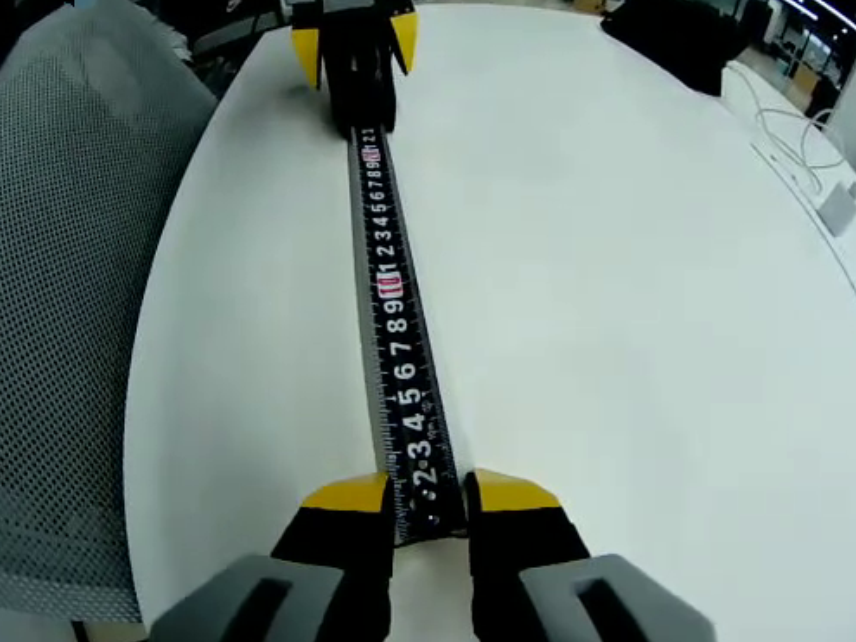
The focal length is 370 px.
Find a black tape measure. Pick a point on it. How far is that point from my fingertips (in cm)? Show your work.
Where the fingertips would meet: at (431, 470), depth ≈ 12.5 cm
Black tape measure: at (403, 395), depth ≈ 13.3 cm
Ahead = object depth − fingertip depth = 13.3 − 12.5 = 0.8 cm
Right of the fingertips ≈ -1.0 cm
Down from the fingertips ≈ -2.7 cm
Straight-line distance = √(ahead² + right² + down²) = √(0.8² + (-1.0)² + (-2.7)²) = 3.0 cm
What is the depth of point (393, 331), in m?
0.148
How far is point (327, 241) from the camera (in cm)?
19.0
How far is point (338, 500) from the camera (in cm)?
8.5
